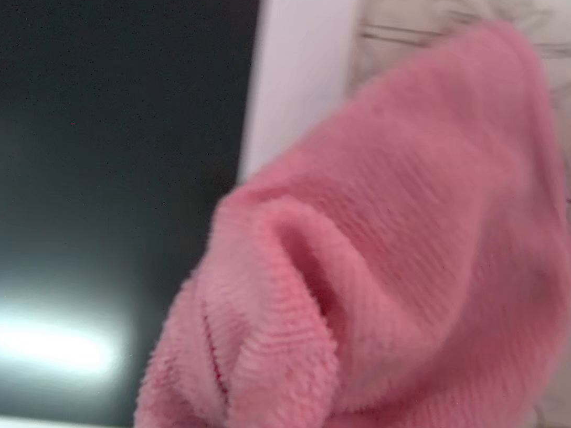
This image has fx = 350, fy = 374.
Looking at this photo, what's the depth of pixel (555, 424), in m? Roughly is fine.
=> Approx. 0.13 meters
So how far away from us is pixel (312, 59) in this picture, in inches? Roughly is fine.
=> Approx. 4 inches
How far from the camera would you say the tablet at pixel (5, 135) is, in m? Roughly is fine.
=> Approx. 0.09 meters
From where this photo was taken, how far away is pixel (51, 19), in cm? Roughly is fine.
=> Approx. 9 centimeters
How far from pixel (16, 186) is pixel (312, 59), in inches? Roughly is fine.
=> Approx. 4 inches
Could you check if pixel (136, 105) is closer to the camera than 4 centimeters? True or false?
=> False
